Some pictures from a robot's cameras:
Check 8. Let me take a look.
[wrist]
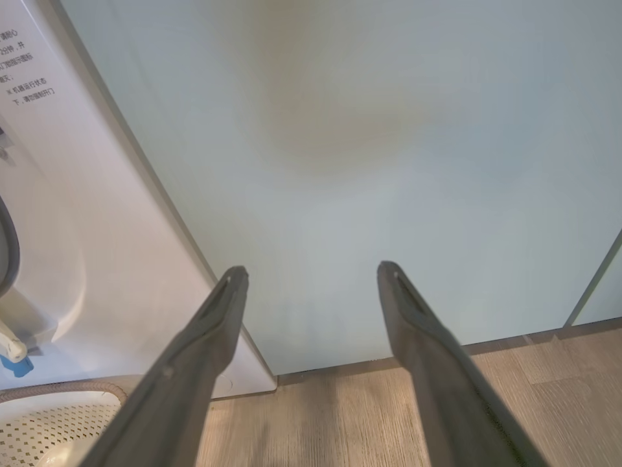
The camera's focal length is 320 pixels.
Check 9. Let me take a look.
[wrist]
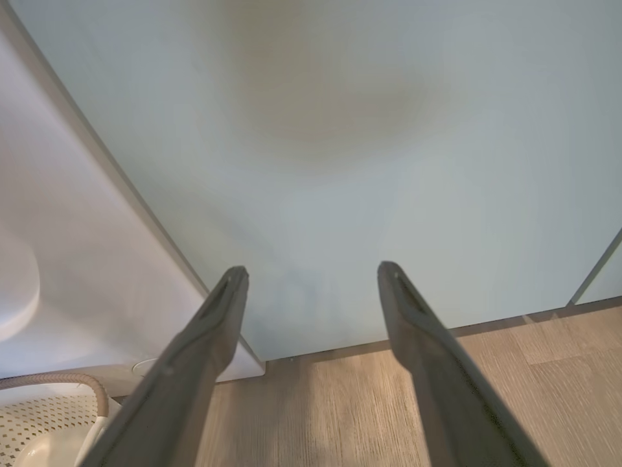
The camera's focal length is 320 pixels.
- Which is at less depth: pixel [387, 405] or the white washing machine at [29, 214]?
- The white washing machine at [29, 214]
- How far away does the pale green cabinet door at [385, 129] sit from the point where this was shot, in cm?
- 19.8 cm
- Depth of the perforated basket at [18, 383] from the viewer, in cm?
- 40.0 cm
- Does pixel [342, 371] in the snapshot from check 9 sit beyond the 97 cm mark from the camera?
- No
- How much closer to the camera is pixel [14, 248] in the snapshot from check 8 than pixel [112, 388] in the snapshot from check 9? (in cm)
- 15.8 cm
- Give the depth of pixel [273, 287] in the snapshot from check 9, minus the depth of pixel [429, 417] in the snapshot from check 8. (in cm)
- 23.8 cm
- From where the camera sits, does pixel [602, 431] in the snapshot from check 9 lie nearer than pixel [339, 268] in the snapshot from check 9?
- No
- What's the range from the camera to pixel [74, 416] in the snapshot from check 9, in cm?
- 45.4 cm
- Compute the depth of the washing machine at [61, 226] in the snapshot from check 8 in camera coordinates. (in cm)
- 27.4 cm
